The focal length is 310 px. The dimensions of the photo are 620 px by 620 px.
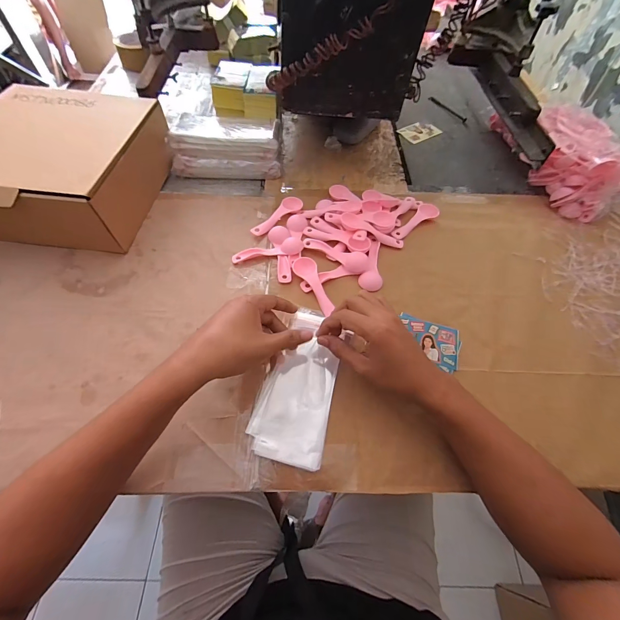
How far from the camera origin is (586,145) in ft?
1.802

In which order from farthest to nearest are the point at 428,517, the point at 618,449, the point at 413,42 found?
1. the point at 428,517
2. the point at 413,42
3. the point at 618,449

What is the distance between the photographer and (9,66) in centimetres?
184.9

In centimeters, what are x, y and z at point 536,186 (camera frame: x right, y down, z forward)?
(44.5, -24.4, 60.1)

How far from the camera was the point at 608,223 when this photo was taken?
1.844ft

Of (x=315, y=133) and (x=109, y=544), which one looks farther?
(x=109, y=544)

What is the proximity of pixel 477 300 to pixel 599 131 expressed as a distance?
1.521ft

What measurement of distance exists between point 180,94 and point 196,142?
340 millimetres

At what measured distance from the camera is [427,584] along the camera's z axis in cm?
45.3

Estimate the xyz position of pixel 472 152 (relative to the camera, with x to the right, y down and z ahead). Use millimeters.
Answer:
(359, -346, 673)

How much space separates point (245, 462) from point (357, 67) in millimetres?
570

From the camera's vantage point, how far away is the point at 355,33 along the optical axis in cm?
40.6

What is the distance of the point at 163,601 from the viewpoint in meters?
0.453

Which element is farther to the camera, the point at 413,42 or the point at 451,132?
the point at 451,132

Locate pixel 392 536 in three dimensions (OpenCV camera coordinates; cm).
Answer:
(13.2, 36.0, 48.6)

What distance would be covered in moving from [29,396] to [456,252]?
62.1cm

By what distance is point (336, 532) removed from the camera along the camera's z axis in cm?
52.3

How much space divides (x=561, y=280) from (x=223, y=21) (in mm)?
987

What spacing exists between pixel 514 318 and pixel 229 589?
573mm

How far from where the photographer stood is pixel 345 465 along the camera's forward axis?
353 millimetres

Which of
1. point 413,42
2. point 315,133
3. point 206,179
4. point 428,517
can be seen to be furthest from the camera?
point 315,133

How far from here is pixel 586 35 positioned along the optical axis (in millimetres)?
1231

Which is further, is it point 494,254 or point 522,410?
point 494,254
